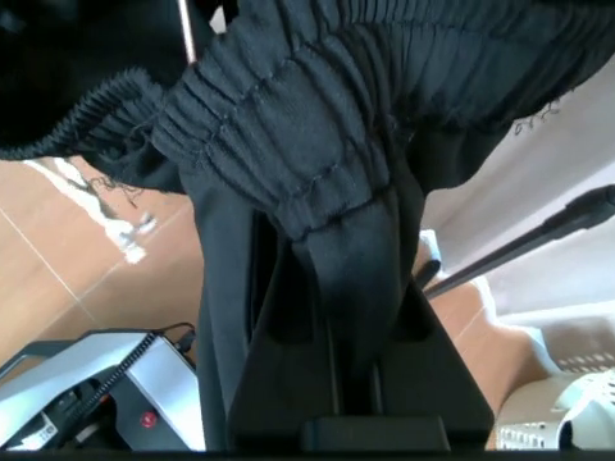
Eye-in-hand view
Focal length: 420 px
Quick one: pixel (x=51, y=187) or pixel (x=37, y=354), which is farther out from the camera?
pixel (x=51, y=187)
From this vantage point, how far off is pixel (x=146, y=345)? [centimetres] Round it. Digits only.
87
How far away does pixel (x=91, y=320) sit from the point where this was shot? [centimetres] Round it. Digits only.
112
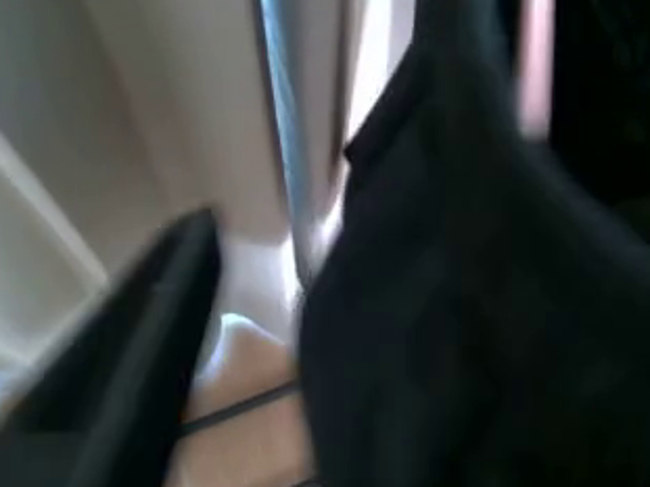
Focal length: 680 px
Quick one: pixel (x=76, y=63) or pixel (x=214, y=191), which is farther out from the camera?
pixel (x=214, y=191)
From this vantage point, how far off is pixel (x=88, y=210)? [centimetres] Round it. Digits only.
77
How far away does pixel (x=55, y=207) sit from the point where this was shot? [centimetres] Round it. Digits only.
74
